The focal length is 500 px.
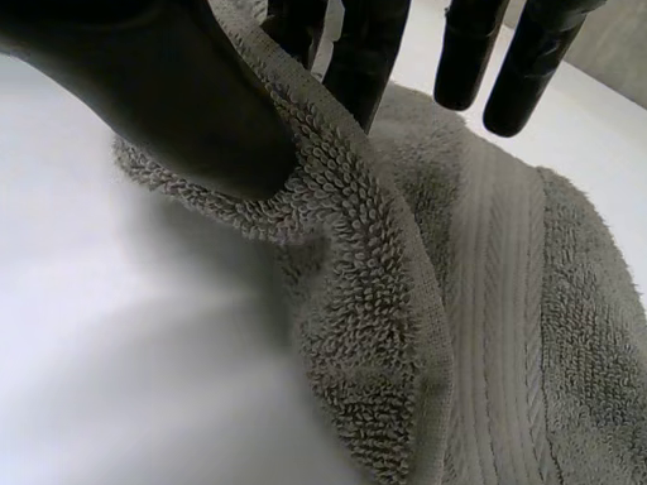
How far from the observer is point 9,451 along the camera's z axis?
0.173 meters

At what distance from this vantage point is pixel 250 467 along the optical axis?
0.184 m

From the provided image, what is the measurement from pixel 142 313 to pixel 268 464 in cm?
8.3

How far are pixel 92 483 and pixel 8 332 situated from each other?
0.235 feet

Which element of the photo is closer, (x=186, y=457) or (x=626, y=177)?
(x=186, y=457)

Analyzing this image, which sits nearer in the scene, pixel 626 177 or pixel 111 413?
pixel 111 413

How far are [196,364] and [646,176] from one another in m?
0.457

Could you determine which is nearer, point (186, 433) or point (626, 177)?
point (186, 433)

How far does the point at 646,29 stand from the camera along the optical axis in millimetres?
582

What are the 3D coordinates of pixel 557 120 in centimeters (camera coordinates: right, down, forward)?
(23.6, -12.3, 50.6)

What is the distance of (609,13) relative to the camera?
605 mm

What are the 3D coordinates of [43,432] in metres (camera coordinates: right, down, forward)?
(-0.103, 0.070, 0.179)

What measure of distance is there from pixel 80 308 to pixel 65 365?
1.01 inches

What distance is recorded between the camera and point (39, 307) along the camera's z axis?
0.206m

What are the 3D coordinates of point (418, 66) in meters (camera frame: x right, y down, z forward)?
(0.097, -0.180, 0.508)

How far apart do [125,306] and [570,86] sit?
22.31 inches

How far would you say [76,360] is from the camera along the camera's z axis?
19.6 centimetres

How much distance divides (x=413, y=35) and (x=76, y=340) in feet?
1.638

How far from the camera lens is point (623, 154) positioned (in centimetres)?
49.1

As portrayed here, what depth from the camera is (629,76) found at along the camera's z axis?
0.604 metres

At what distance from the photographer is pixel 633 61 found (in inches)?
23.58
